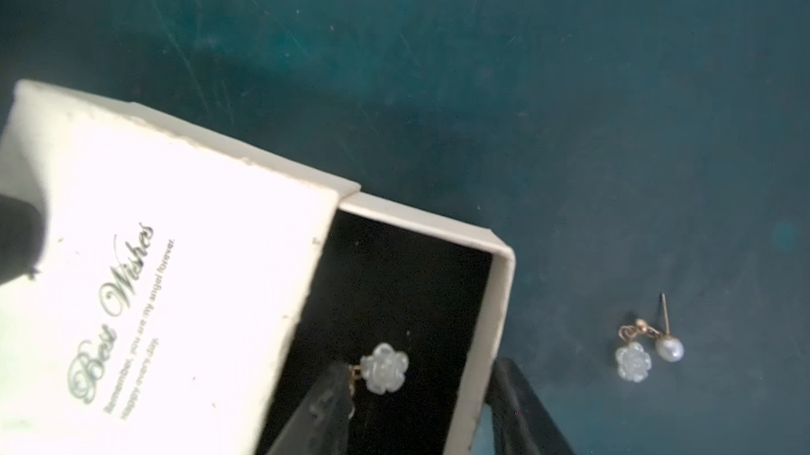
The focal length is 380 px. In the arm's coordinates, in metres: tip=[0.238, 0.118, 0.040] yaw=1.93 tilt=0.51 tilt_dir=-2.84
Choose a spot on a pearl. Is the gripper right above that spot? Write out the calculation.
Pearl: pixel (670, 349)
Where the gripper would land: (405, 357)
Error right in the picture ~ 0.089 m
Error up in the picture ~ -0.002 m
Picture right, in the arm's axes = (cos(yaw), sin(yaw)) = (cos(1.93), sin(1.93)) = (-0.352, 0.936)
Picture up, in the arm's axes = (-sin(yaw), cos(yaw)) = (-0.936, -0.352)
Move = error right * picture right + error up * picture up = 0.089 * (-0.352, 0.936) + (-0.002) * (-0.936, -0.352) = (-0.029, 0.084) m
Goal = tip + move = (0.238, 0.118) + (-0.029, 0.084) = (0.209, 0.202) m
Length of the move = sqrt((-0.029)**2 + 0.084**2) = 0.089 m
Lined up (within 0.02 m)? 0.089 >= 0.02, so no
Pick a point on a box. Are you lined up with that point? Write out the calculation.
Box: pixel (127, 370)
Where the gripper would land: (405, 357)
Error right in the picture ~ -0.064 m
Error up in the picture ~ 0.008 m, after correcting for the viewing angle (in raw pixels, the point is below the landing spot)
Picture right, in the arm's axes = (cos(yaw), sin(yaw)) = (cos(1.93), sin(1.93)) = (-0.352, 0.936)
Picture up, in the arm's axes = (-sin(yaw), cos(yaw)) = (-0.936, -0.352)
Move = error right * picture right + error up * picture up = -0.064 * (-0.352, 0.936) + 0.008 * (-0.936, -0.352) = (0.015, -0.063) m
Goal = tip + move = (0.238, 0.118) + (0.015, -0.063) = (0.253, 0.055) m
Length of the move = sqrt(0.015**2 + (-0.063)**2) = 0.065 m
Lined up (within 0.02 m)? 0.065 >= 0.02, so no
